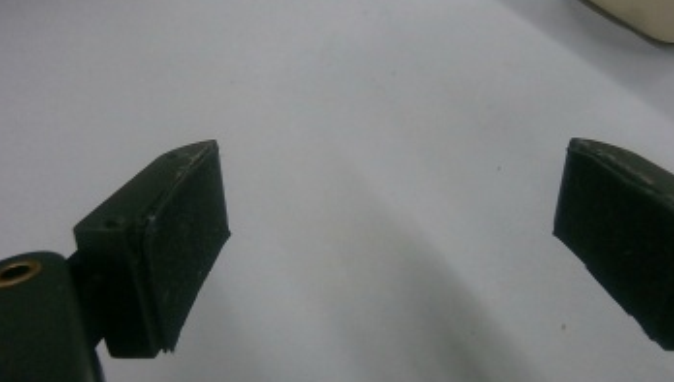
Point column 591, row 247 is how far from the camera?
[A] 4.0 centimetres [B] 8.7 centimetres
B
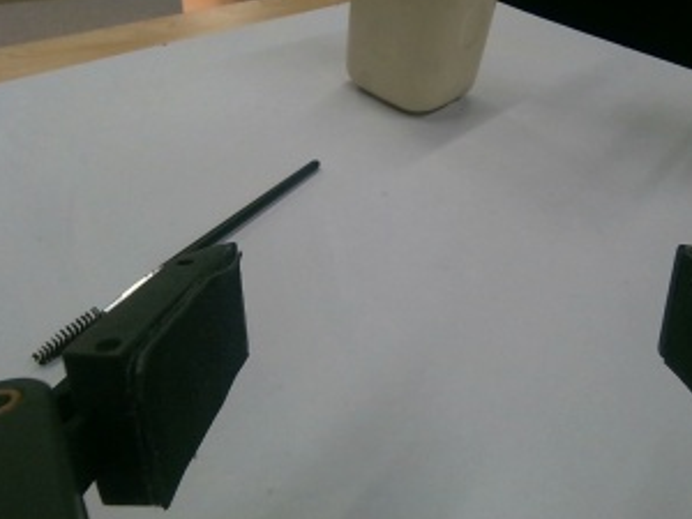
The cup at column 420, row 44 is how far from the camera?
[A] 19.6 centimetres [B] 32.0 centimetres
B
